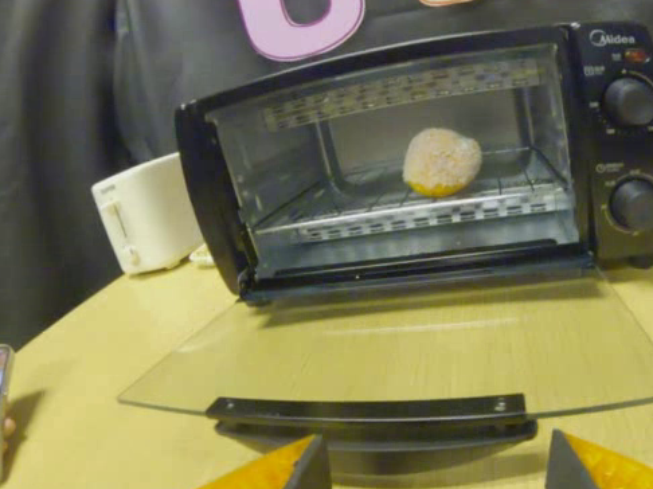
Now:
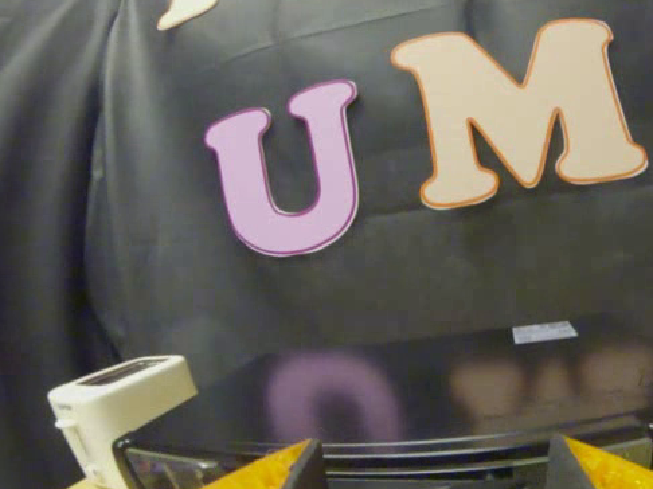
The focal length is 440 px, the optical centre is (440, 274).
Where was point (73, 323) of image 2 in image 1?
[104, 159]
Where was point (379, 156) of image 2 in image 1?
out of view
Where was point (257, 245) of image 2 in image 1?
[274, 54]
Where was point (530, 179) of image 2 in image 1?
out of view
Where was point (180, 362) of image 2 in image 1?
hidden
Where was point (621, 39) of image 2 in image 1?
out of view
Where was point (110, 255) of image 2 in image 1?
[138, 95]
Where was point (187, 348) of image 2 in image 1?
hidden
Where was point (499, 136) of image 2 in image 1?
out of view
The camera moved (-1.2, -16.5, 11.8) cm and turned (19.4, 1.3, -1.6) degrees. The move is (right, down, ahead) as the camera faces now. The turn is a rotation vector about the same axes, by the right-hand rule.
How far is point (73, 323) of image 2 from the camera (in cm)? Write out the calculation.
Match in image 1: (104, 159)
Lens distortion: too large to triangulate
Depth by eye ≈ 64.6 cm
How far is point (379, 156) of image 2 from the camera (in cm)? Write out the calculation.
Match in image 1: out of view, so can't triangulate
Depth by eye ≈ 63.8 cm
